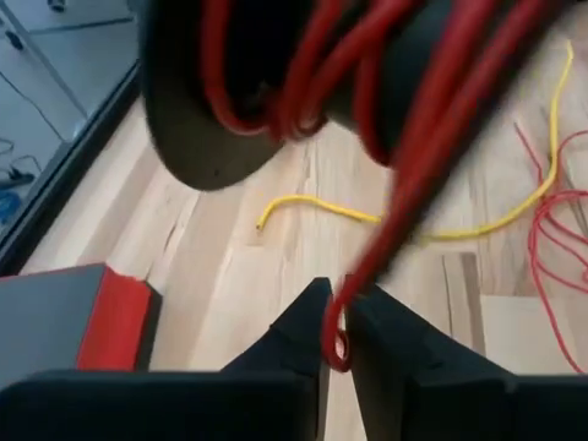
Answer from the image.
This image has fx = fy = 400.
Tell me the distance from the viewpoint to pixel (76, 339). Roughly is fine. Answer: The camera's distance to pixel (76, 339) comes out to 22 centimetres.
Depth check: which is nearer the camera, pixel (21, 270) or pixel (301, 344)? Answer: Between pixel (21, 270) and pixel (301, 344), the one that comes first in depth is pixel (301, 344).
How far is pixel (76, 339) to pixel (11, 262)? Roughly is fine. Answer: The distance separating pixel (76, 339) and pixel (11, 262) is roughly 16 centimetres.
At what distance from the camera does pixel (130, 128) appear? Roughly is fine. Answer: The picture puts pixel (130, 128) at a depth of 44 centimetres.
Distance between pixel (130, 128) and pixel (21, 270) please
Roughly is fine. Answer: The segment joining pixel (130, 128) and pixel (21, 270) has a length of 18 centimetres.
How far is pixel (260, 301) from me, looking through this camera? Roughly is fine. Answer: The depth at pixel (260, 301) is 27 centimetres.
Pixel (48, 234) is how far from the camera? Roughly is fine. Answer: Along the camera's viewing axis, pixel (48, 234) is 36 centimetres out.
Distance between pixel (301, 344) and pixel (260, 301) please
Roughly is fine. Answer: The real-world distance between pixel (301, 344) and pixel (260, 301) is approximately 21 centimetres.
